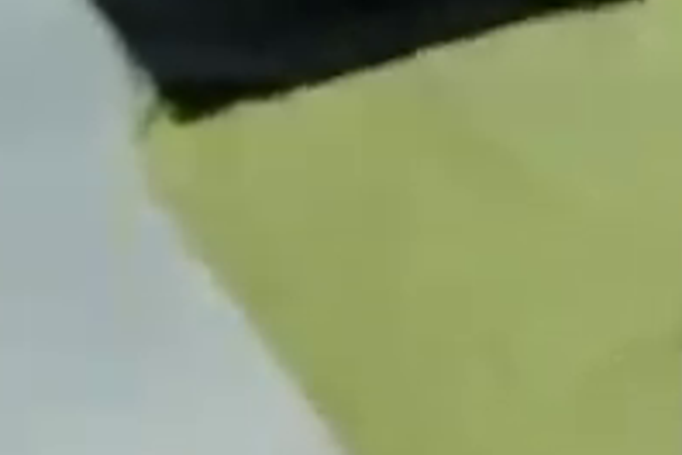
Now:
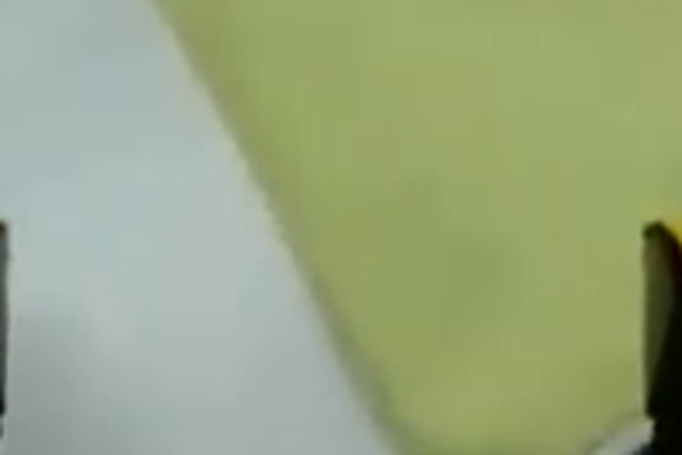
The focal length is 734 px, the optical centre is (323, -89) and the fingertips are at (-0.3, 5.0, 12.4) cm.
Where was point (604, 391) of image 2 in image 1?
out of view
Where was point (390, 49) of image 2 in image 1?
[416, 296]
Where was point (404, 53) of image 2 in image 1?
[428, 296]
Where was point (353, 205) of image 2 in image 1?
[394, 417]
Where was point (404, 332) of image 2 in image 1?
out of view
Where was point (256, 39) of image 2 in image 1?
[306, 307]
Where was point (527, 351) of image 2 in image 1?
out of view
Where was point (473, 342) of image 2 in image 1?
out of view
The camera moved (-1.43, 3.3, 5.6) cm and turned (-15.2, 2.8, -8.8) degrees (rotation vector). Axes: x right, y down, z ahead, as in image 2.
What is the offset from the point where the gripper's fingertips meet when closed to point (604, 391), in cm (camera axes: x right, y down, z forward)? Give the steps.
In image 1: out of view, so can't triangulate
Estimated depth ≈ 13.9 cm
Right of the camera ≈ 6.8 cm
Down from the camera ≈ 11.5 cm
From the fingertips = (right, down, depth) − fingertips = (6.8, 11.5, 13.9) − (-0.3, 5.0, 12.4) = (7.1, 6.5, 1.5) cm
Between the fingers? no
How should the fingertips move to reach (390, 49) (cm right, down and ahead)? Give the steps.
In image 1: (416, 296)
Lens distortion: noticeable, but triangulation still works here
With the camera's turn undone = (416, 296) rotated by (15.2, -2.8, 8.8) degrees = (333, 79)
Disparity in x = 333 − 390 = -57 px
Pixels from centre = 333 − 323 = 10 px
Depth = (focal length × move right − pixels from centre × move ahead) / disparity = (734 × (-1.43) − 10 × 5.6) / (-57) = (-1049.62 − 56) / (-57) = -1105.62 / (-57) = 19.4 cm
Right of the camera = (x − centre x) × depth / focal length = (390 − 323) × 19.4 / 734 = 1.8 cm
Down from the camera = (y − centre y) × depth / focal length = (49 − (-89)) × 19.4 / 734 = 3.6 cm
From the fingertips = (right, down, depth) − fingertips = (1.8, 3.6, 19.4) − (-0.3, 5.0, 12.4) = (2.1, -1.4, 7.0) cm
Between the fingers? no
